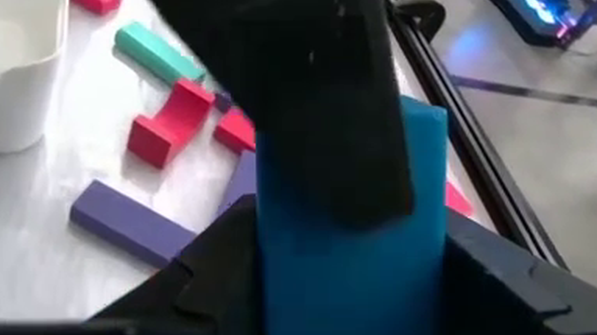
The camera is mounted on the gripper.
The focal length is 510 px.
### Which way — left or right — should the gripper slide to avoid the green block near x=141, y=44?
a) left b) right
b) right

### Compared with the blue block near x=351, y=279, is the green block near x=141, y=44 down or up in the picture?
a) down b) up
b) up

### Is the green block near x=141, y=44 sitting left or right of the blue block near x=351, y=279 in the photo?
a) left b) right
a) left

